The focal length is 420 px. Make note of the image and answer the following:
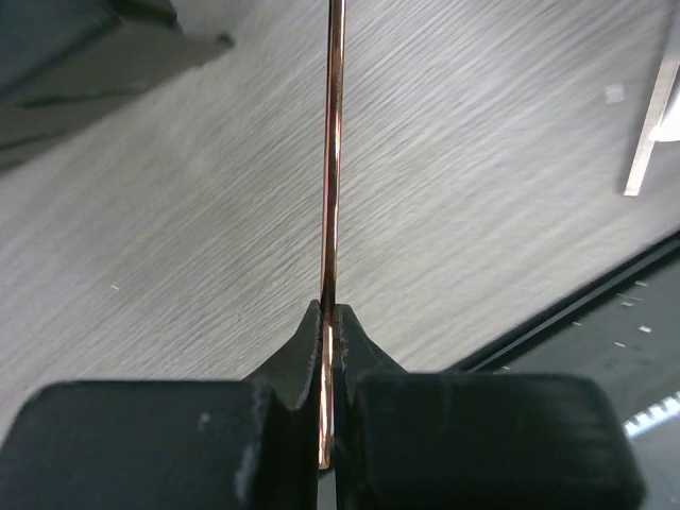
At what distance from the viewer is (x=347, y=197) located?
222mm

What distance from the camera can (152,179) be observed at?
0.690ft

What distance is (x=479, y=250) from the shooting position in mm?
241

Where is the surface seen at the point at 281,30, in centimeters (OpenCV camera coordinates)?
(-2.7, -10.2, 18.6)

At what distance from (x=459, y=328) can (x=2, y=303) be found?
270mm

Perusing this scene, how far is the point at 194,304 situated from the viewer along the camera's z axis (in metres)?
0.244

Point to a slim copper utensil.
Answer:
(333, 159)

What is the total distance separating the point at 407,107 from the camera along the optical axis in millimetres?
204

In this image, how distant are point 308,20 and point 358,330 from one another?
0.146 meters

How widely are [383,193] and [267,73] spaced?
8.2 cm

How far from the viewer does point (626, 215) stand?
0.782 ft

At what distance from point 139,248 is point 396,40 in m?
0.169

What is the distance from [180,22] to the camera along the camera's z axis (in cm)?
18.1

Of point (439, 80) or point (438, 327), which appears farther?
point (438, 327)

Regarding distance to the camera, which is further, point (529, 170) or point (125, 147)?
point (529, 170)

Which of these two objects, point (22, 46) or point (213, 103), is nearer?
point (22, 46)

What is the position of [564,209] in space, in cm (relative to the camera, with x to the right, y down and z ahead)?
(12.6, -2.7, 23.4)

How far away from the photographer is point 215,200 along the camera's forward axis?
217 millimetres
